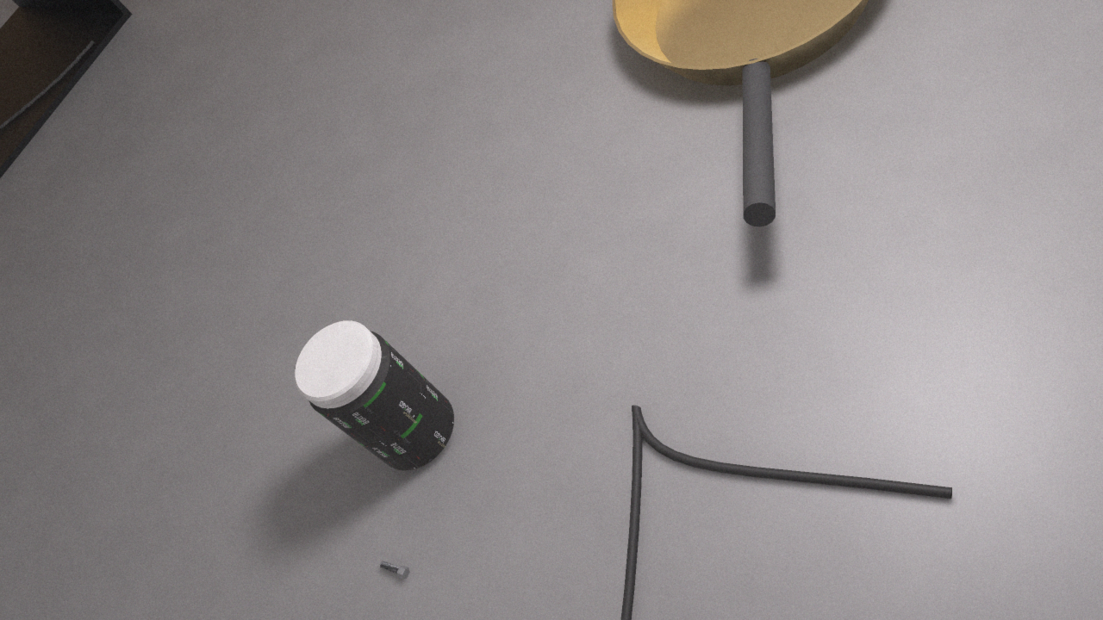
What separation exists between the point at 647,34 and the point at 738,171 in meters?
0.185

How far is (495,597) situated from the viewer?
2.155ft

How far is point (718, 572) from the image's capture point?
23.83 inches

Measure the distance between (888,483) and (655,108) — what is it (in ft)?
1.292

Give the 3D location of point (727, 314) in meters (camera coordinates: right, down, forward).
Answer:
(0.127, 0.003, 0.701)

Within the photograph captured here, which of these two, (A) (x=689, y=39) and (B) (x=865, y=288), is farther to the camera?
(A) (x=689, y=39)

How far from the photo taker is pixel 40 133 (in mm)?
1254

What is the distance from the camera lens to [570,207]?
81.7 centimetres

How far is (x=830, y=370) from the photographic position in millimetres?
646

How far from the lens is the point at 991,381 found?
0.600 meters

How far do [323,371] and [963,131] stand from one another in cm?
48.7

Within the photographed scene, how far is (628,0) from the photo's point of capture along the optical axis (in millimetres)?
877

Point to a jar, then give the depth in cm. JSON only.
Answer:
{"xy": [374, 395], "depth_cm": 65.7}

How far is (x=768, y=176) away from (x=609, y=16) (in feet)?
1.096

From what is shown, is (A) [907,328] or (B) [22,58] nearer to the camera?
(A) [907,328]

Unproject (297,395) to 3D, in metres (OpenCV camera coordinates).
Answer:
(-0.216, 0.073, 0.828)

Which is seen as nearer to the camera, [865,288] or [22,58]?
[865,288]

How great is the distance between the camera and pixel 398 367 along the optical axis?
26.68 inches
